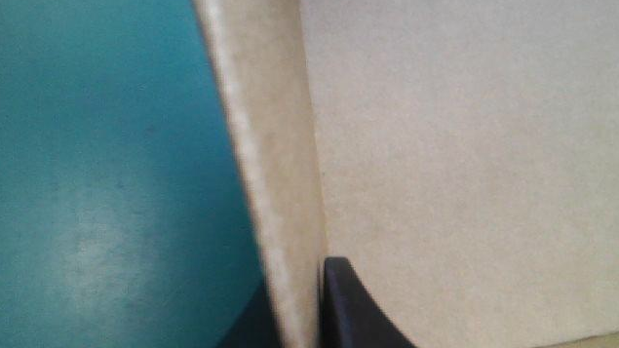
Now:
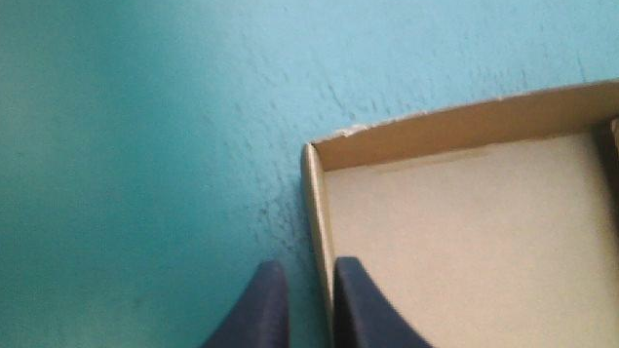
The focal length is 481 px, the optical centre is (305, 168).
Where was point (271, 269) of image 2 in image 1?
on the gripper
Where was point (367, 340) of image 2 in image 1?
on the gripper
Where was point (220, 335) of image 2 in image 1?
on the gripper
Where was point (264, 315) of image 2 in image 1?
on the gripper
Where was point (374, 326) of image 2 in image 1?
on the gripper
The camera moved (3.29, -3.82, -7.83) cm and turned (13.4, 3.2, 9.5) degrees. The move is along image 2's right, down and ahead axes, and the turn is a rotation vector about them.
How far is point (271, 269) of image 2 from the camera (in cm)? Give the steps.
Match in image 1: it moves with the camera, so can't triangulate
Depth ≈ 11.0 cm
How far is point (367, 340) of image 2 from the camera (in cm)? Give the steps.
Match in image 1: it moves with the camera, so can't triangulate
Depth ≈ 8.0 cm
